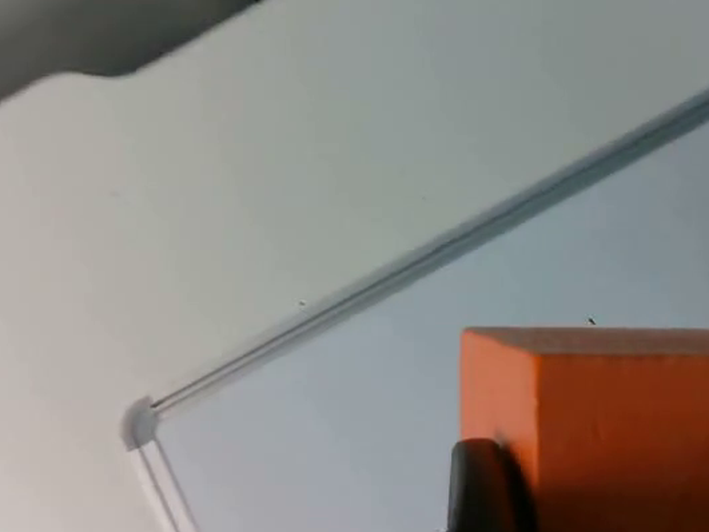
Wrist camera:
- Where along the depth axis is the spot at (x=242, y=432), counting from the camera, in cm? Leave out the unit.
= 46.8
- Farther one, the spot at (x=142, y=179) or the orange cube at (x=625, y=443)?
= spot at (x=142, y=179)
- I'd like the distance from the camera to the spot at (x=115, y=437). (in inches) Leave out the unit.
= 18.9
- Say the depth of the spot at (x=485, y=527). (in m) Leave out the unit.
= 0.087
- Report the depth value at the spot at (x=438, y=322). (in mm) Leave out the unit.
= 465
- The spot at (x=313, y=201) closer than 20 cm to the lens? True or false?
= false
